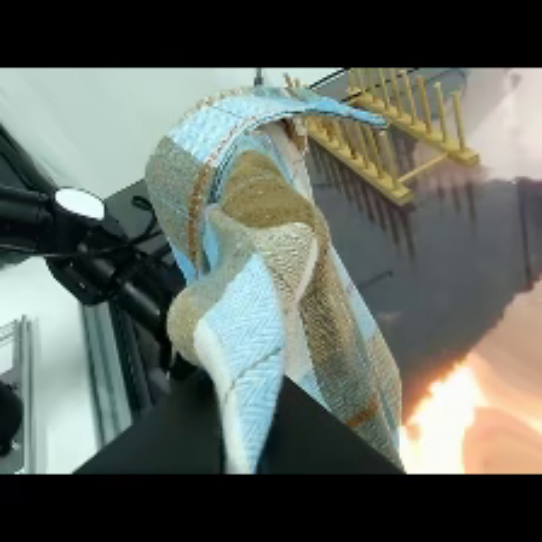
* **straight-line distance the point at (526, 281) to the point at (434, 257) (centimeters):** 10.6
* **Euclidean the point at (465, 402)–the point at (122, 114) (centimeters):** 92.0
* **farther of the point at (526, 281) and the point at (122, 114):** point at (122, 114)
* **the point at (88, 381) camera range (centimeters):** 72.9
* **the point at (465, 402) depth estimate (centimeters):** 49.5
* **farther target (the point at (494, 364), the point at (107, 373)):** point at (107, 373)
